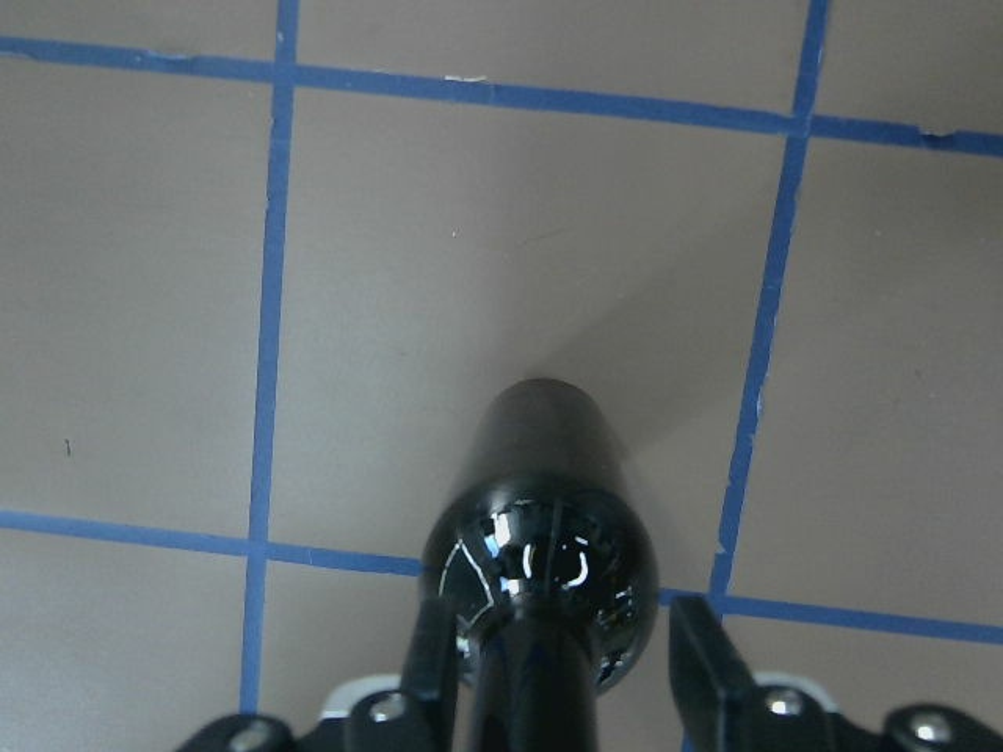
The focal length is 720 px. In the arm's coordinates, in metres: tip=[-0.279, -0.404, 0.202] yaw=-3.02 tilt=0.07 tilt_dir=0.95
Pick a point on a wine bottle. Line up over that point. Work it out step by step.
Wine bottle: at (541, 550)
Going straight down, the gripper lands at: (561, 638)
Offset right in the picture ≈ -0.004 m
Offset up in the picture ≈ 0.006 m
Picture right, in the arm's axes = (cos(yaw), sin(yaw)) = (cos(-3.02), sin(-3.02)) = (-0.993, -0.121)
Picture up, in the arm's axes = (-sin(yaw), cos(yaw)) = (0.121, -0.993)
Move = offset right × picture right + offset up × picture up = -0.004 × (-0.993, -0.121) + 0.006 × (0.121, -0.993) = (0.005, -0.005) m
New position = tip + move = (-0.279, -0.404) + (0.005, -0.005) = (-0.274, -0.409) m
Length of the move = √(0.005² + (-0.005)²) = 0.007 m
Lined up before the move (within 0.02 m)? 0.007 < 0.02, so yes
